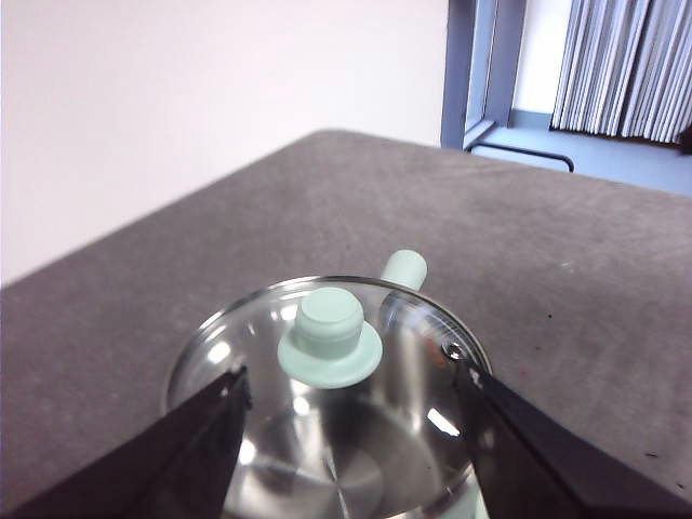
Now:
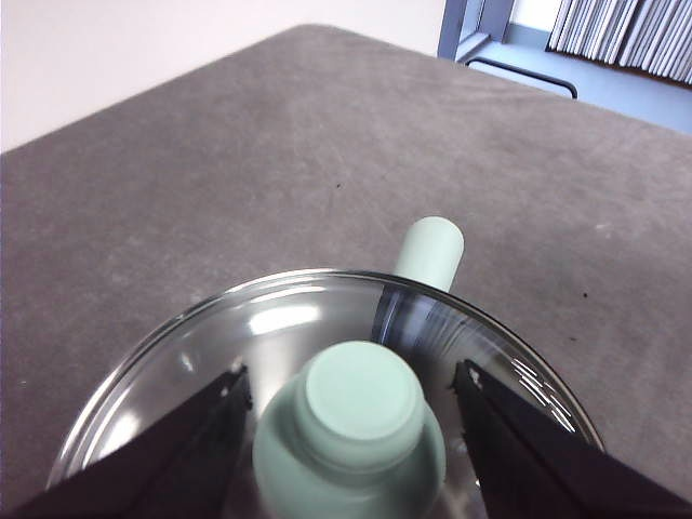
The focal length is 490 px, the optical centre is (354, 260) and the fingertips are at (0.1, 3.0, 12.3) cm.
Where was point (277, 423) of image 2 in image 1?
[290, 337]
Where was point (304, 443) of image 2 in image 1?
[301, 331]
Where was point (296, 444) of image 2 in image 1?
[298, 338]
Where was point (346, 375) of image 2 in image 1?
[322, 300]
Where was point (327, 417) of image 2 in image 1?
[310, 315]
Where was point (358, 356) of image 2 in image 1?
[329, 293]
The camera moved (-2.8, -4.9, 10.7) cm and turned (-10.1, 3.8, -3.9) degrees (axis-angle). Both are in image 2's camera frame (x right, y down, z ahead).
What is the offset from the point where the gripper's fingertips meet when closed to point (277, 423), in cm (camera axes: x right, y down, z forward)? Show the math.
In image 1: (290, 337)
Lens distortion: small
Corrected for the turn = (290, 337) rotated by (10.1, -3.8, 3.9) degrees = (255, 245)
Shift in y = 245 - 423 = -178 px
Pixels from centre = 245 - 260 = -15 px
Depth = (focal length * move down - pixels from centre * move ahead) / shift = (490 * (-4.9) - (-15) * 10.7) / (-178) = (-2401 - (-160.5)) / (-178) = -2240.5 / (-178) = 12.6 cm
Right of the camera = (x - centre x) * depth / focal length = (277 - 354) * 12.6 / 490 = -2.0 cm
Down from the camera = (y - centre y) * depth / focal length = (423 - 260) * 12.6 / 490 = 4.2 cm
From the fingertips = (right, down, depth) - fingertips = (-2.0, 4.2, 12.6) - (0.1, 3.0, 12.3) = (-2.1, 1.2, 0.3) cm
Is that point where the fingertips would close? maybe
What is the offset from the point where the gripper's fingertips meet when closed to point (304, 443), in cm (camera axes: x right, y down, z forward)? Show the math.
In image 1: (301, 331)
Lens distortion: small
Corrected for the turn = (301, 331) rotated by (10.1, -3.8, 3.9) degrees = (267, 240)
Shift in y = 240 - 443 = -203 px
Pixels from centre = 240 - 260 = -20 px
Depth = (focal length * move down - pixels from centre * move ahead) / shift = (490 * (-4.9) - (-20) * 10.7) / (-203) = (-2401 - (-214)) / (-203) = -2187 / (-203) = 10.8 cm
Right of the camera = (x - centre x) * depth / focal length = (304 - 354) * 10.8 / 490 = -1.1 cm
Down from the camera = (y - centre y) * depth / focal length = (443 - 260) * 10.8 / 490 = 4.0 cm
From the fingertips = (right, down, depth) - fingertips = (-1.1, 4.0, 10.8) - (0.1, 3.0, 12.3) = (-1.2, 1.0, -1.5) cm
Is that point where the fingertips would close? yes
